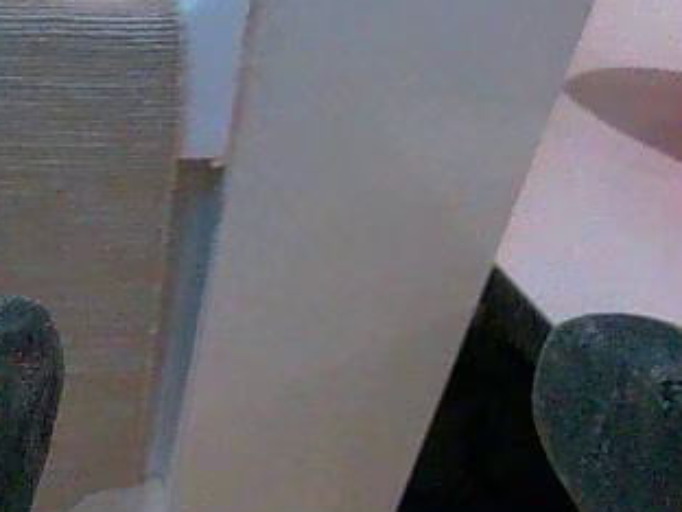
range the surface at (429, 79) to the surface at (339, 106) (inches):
1
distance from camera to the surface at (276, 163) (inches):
9
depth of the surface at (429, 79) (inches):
9
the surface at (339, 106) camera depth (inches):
9
